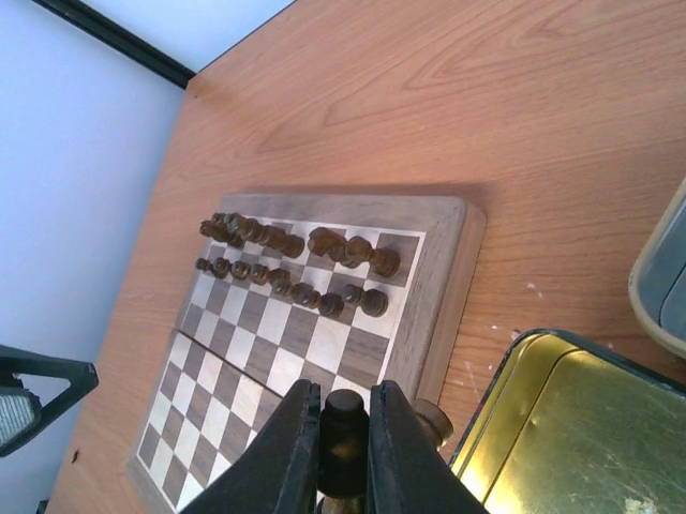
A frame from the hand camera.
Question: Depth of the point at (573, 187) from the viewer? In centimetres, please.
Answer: 21.0 centimetres.

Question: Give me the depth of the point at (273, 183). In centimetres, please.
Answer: 41.7 centimetres.

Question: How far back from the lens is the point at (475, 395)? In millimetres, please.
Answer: 213 millimetres.

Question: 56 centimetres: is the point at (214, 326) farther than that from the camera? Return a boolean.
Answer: False

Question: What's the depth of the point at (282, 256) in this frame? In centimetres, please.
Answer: 32.4 centimetres.

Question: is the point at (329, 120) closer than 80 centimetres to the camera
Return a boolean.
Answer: True

